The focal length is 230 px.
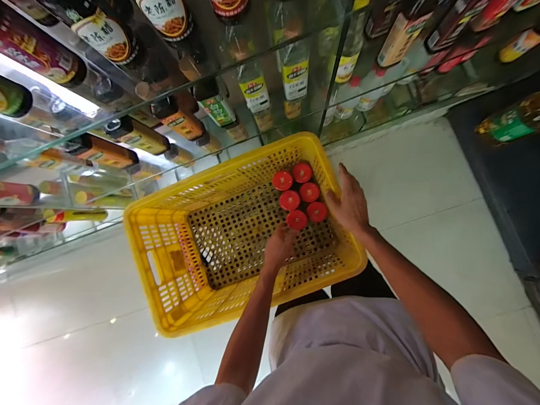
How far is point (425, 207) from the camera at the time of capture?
1.394 metres

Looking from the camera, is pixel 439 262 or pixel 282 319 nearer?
pixel 282 319

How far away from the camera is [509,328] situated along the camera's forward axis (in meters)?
1.215

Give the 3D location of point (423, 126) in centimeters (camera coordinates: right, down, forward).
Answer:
(90.2, -44.5, 133.7)

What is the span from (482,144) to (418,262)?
74.2 cm

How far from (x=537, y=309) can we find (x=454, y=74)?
121.8 centimetres

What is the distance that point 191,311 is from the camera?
71.9 centimetres

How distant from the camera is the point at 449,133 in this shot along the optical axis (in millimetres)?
1278

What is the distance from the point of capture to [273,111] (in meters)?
0.942

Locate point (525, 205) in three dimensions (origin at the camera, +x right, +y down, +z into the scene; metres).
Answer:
(1.138, 0.015, 1.015)

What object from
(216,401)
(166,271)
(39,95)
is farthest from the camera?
(166,271)

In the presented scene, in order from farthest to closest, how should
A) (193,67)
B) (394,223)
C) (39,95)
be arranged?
(394,223), (39,95), (193,67)

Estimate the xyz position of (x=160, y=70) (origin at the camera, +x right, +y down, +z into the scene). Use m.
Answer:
(-0.266, -0.319, 0.549)

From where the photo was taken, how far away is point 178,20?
33.1 centimetres

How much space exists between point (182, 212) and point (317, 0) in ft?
2.492

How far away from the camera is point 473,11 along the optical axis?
504 millimetres

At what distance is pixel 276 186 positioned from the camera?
751 mm

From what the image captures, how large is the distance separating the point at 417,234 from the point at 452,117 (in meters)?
0.699

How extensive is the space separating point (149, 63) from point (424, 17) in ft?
1.998

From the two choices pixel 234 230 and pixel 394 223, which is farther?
pixel 394 223

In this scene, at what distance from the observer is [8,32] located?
29.3 cm

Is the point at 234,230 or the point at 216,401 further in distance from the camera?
the point at 234,230

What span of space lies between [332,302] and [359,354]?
0.189 meters
